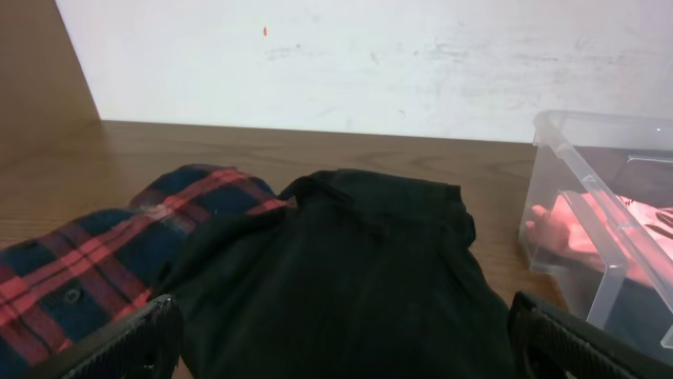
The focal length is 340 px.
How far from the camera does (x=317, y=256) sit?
0.934 ft

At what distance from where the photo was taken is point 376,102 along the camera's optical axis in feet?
1.89

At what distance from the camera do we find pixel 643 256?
0.18 metres

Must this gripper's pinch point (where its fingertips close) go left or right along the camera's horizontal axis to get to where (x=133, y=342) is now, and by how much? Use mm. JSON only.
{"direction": "left", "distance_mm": 47}

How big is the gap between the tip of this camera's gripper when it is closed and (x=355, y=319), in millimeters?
158

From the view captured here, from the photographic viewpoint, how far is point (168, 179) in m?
0.37

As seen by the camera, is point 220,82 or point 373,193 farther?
point 220,82

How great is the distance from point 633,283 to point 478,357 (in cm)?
10.4

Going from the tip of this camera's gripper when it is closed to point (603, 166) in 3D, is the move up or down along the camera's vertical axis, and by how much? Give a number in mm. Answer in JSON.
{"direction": "up", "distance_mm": 58}

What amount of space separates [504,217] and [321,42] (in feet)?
1.22

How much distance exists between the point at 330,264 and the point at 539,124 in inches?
9.13

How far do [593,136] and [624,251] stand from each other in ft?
0.58

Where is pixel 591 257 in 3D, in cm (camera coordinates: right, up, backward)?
(19.2, -5.1, -25.6)

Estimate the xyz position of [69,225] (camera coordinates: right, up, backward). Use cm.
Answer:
(-23.3, -3.1, -29.3)

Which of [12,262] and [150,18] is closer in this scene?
[12,262]

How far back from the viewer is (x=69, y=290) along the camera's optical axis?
0.24 metres

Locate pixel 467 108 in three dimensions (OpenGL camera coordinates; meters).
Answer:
(0.214, 0.135, -0.565)

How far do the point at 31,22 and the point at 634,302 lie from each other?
0.80 meters

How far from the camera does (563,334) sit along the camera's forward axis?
6.9cm

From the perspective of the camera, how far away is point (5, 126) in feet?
1.66

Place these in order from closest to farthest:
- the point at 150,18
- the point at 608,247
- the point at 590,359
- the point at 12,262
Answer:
the point at 590,359
the point at 608,247
the point at 12,262
the point at 150,18

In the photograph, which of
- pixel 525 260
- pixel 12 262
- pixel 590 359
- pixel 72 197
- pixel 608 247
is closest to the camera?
pixel 590 359

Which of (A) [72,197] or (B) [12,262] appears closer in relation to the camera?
(B) [12,262]

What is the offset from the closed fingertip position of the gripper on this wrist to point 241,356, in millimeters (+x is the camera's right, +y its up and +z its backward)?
(-61, -71, -120)

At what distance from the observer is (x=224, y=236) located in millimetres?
276

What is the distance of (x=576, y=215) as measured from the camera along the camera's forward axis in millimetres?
248

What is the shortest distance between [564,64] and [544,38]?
5.3 centimetres
